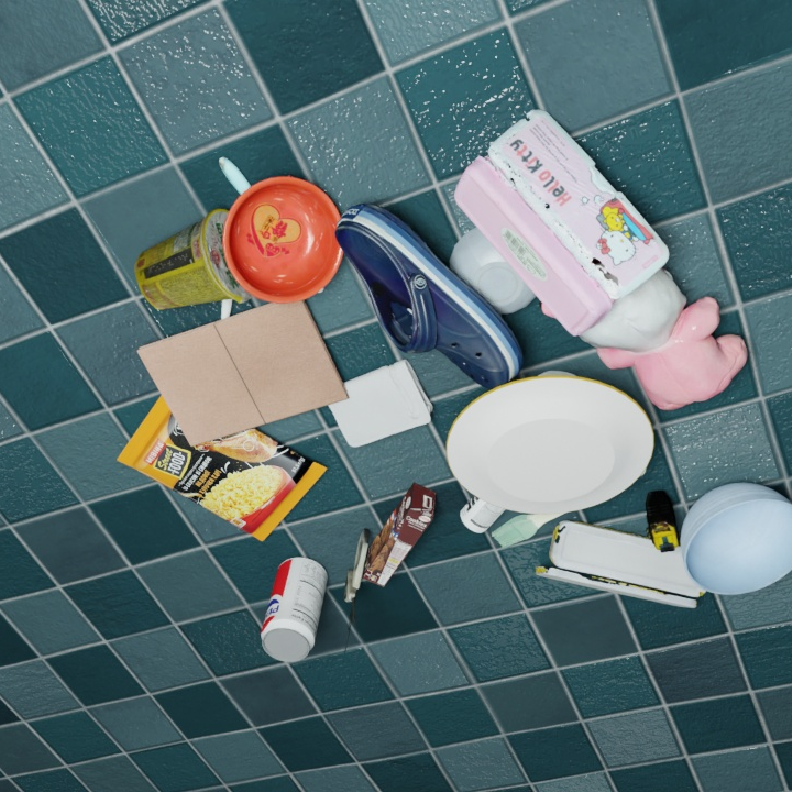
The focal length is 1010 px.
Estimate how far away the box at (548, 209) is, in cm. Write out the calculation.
Opposite edges: (491, 142), (623, 298)
True size across the line of sight ≈ 20.2 cm
Size in pixels = √((623 - 491)² + (298 - 142)²) = 204 px
Depth = focal length · true size / size in pixels = 1010 · 20.2 / 204 = 100.0 cm
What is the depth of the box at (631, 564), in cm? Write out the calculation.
Opposite edges: (549, 556), (707, 592)
True size across the line of sight ≈ 20.9 cm
Size in pixels = √((707 - 549)² + (592 - 556)²) = 162 px
Depth = focal length · true size / size in pixels = 1010 · 20.9 / 162 = 130.3 cm
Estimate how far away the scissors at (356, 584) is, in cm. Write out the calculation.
Opposite edges: (367, 528), (349, 626)
True size across the line of sight ≈ 12.9 cm
Size in pixels = √((367 - 349)² + (626 - 528)²) = 100 px
Depth = focal length · true size / size in pixels = 1010 · 12.9 / 100 = 130.3 cm
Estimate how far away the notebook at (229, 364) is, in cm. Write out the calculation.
Opposite edges: (164, 400), (325, 344)
True size across the line of sight ≈ 20.0 cm
Size in pixels = √((325 - 164)² + (400 - 344)²) = 170 px
Depth = focal length · true size / size in pixels = 1010 · 20.0 / 170 = 118.8 cm
